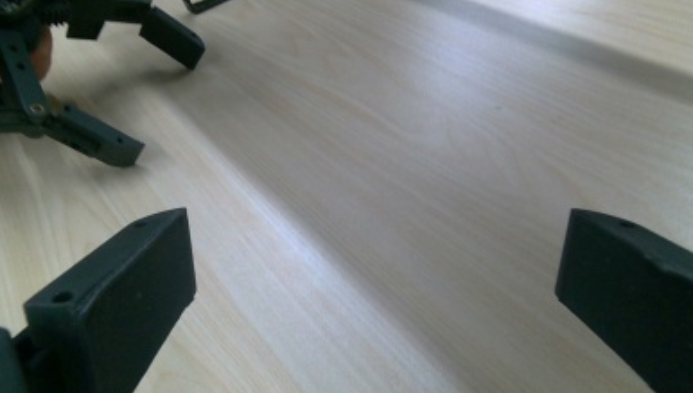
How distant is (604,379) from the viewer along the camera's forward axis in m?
0.139

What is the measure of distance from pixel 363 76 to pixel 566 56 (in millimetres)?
136

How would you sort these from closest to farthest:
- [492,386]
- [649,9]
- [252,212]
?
[492,386] → [252,212] → [649,9]

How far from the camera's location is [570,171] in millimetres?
198

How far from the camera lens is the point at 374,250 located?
0.176 m

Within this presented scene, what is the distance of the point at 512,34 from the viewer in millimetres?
282

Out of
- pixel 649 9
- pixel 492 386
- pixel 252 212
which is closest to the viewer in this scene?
pixel 492 386

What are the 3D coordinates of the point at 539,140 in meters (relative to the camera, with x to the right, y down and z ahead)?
(0.104, -0.030, 0.213)

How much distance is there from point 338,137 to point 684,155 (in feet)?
0.586

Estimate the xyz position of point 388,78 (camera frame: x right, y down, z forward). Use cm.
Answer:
(2.8, -7.8, 25.8)

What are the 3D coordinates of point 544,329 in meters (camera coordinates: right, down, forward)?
(0.076, 0.051, 0.150)

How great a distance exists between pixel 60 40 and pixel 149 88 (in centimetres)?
12.6

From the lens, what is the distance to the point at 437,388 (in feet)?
0.456

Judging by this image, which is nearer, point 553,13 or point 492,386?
point 492,386

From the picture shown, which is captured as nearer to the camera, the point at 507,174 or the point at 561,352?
the point at 561,352

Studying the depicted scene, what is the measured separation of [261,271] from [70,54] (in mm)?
266

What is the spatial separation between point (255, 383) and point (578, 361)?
0.118m

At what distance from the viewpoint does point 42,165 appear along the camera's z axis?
0.223 metres

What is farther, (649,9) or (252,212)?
(649,9)

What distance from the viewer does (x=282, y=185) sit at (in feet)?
0.668

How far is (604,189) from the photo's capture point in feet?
0.623

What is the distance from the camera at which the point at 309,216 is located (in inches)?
7.48

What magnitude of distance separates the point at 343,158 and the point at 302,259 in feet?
0.210
